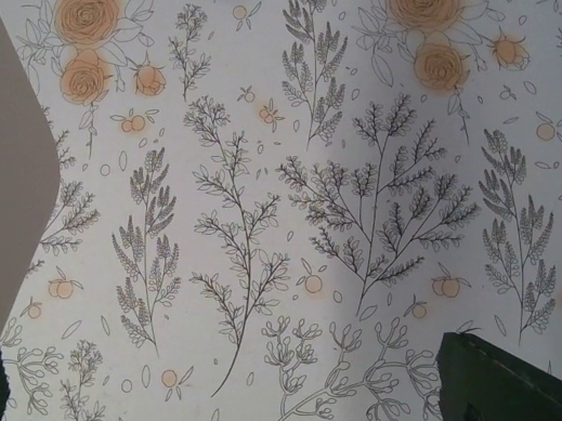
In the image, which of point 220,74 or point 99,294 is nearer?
point 99,294

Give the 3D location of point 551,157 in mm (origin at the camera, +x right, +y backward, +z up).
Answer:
(141, -265, 28)

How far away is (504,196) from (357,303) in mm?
96

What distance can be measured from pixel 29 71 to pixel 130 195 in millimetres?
97

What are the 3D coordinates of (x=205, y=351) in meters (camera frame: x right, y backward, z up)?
(-0.040, -0.240, -0.073)

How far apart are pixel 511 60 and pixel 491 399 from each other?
0.237 m

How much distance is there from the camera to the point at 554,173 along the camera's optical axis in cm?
26.4

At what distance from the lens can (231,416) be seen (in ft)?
0.777

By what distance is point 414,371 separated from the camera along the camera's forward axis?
24.6 centimetres

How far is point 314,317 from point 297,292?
1.5cm

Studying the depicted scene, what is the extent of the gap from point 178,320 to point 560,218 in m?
0.206

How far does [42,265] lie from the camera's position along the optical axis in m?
0.239

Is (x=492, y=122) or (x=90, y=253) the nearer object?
(x=90, y=253)

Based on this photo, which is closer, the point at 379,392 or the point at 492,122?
the point at 379,392

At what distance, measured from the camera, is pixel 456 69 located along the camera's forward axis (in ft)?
0.882

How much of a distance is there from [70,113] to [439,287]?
0.728ft

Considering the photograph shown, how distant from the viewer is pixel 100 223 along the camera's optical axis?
0.803 ft

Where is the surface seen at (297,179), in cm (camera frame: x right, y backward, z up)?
(0.8, -25.5, 1.7)

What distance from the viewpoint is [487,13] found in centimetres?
27.5

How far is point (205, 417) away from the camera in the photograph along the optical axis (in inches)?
9.29

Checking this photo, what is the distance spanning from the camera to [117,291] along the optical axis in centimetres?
24.1
